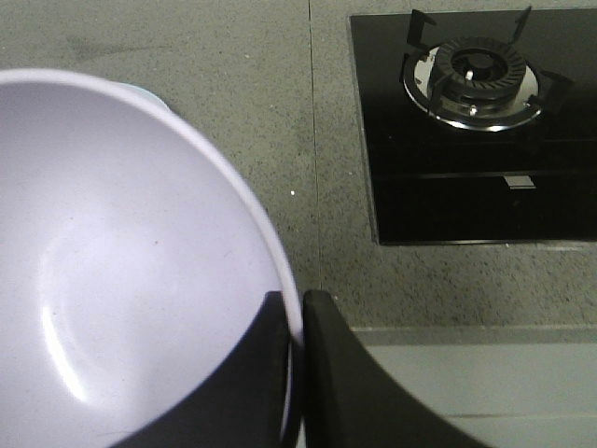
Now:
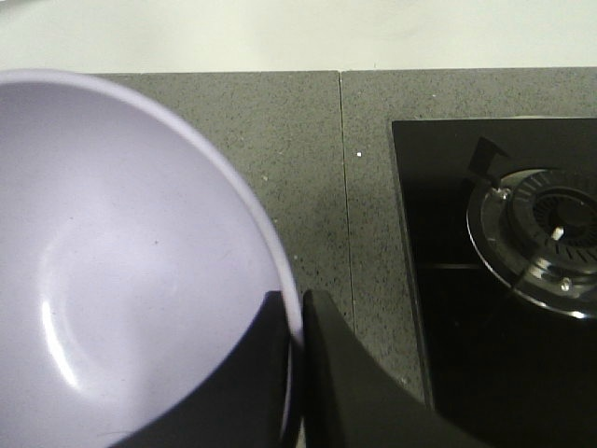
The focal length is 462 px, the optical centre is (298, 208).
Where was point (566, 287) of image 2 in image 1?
[473, 111]
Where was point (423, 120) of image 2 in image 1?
[375, 15]
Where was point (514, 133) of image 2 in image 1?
[446, 21]
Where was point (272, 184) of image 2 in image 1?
[253, 61]
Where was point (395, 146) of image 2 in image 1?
[352, 32]
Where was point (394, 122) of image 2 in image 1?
[351, 17]
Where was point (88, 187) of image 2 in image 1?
moved
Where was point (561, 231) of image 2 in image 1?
[471, 73]
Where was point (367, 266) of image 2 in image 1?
[326, 109]
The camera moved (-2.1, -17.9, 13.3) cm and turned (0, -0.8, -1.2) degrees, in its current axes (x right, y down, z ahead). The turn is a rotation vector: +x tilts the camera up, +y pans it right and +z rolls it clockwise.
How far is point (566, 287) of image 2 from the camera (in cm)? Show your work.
Same point in image 1: (473, 111)
Lens distortion: small
Without the rotation = (473, 111) rotated by (0, 0.8, 1.2) degrees = (482, 114)
Parallax in y = 114 - 287 = -173 px
Pixels from centre = 114 - 208 = -94 px
Depth = (focal length × move down - pixels from centre × move ahead) / parallax = (462 × (-17.9) - (-94) × 13.3) / (-173) = (-8269.8 - (-1250.2)) / (-173) = -7019.6 / (-173) = 40.6 cm
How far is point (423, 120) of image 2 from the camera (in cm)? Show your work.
Same point in image 1: (375, 15)
Lens distortion: small
Without the rotation = (375, 15) rotated by (0, 0.8, 1.2) degrees = (386, 16)
Parallax in y = 16 - 120 = -104 px
Pixels from centre = 16 - 208 = -192 px
Depth = (focal length × move down - pixels from centre × move ahead) / parallax = (462 × (-17.9) - (-192) × 13.3) / (-104) = (-8269.8 - (-2553.6)) / (-104) = -5716.2 / (-104) = 55.0 cm
